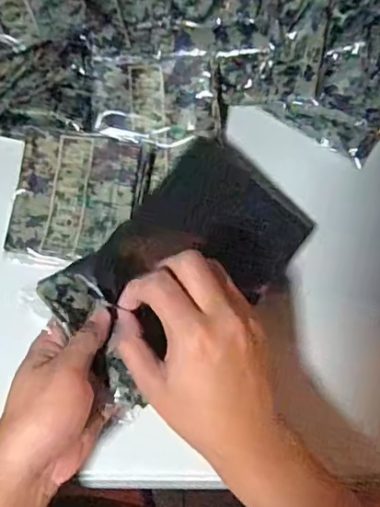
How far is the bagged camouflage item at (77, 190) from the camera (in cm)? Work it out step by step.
Endpoints: (16, 186), (148, 186)
Real span ≈ 12.6 cm
Span in the image = 148 − 16 = 132 px
Focal length ≈ 540 px
Distance = focal length × real span ÷ span in the image = 540 × 12.6 ÷ 132 = 51.5 cm
